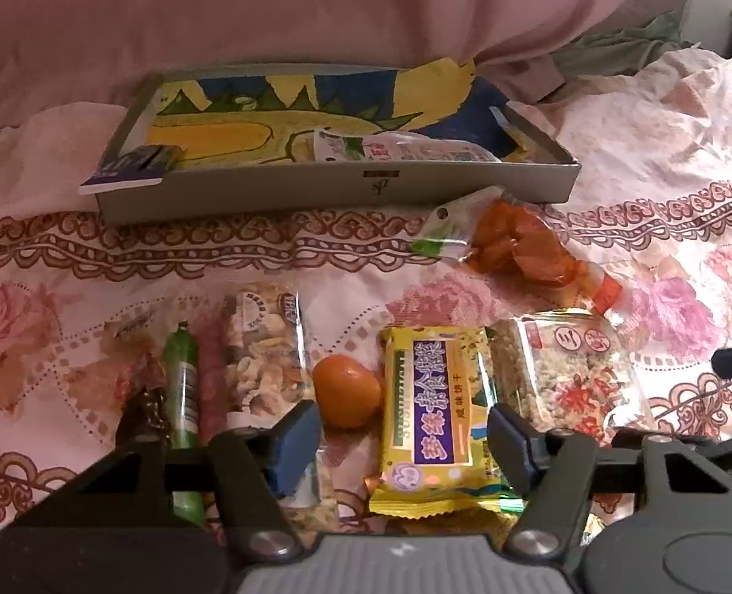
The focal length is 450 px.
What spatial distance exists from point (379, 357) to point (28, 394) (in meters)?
0.187

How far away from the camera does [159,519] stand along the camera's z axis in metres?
0.061

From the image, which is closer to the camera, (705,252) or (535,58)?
(705,252)

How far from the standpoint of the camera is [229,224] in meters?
0.287

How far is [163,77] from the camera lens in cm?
41.2

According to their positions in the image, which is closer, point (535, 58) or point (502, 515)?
point (502, 515)

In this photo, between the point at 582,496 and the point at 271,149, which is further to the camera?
the point at 271,149

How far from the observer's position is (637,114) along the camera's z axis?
0.448m

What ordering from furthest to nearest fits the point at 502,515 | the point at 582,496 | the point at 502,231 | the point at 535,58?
the point at 535,58 > the point at 502,231 > the point at 502,515 > the point at 582,496

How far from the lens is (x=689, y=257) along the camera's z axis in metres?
0.312

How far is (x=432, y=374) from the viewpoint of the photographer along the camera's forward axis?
0.669 feet

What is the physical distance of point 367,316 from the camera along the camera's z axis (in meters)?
0.244

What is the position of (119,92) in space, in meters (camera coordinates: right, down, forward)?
(-0.275, -0.224, 0.405)

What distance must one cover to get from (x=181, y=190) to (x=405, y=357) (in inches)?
6.78

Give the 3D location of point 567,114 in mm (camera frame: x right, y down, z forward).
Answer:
(216, -202, 429)

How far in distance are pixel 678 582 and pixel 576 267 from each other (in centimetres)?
24.3

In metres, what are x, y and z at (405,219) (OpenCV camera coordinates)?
(0.026, -0.052, 0.297)

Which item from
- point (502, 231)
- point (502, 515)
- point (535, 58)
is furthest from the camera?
point (535, 58)

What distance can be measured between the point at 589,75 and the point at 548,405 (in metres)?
0.577

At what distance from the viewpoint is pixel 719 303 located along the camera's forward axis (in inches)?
10.42

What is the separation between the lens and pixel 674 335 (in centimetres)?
23.8

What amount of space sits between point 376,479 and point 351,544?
121 millimetres

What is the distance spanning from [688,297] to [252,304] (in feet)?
0.973
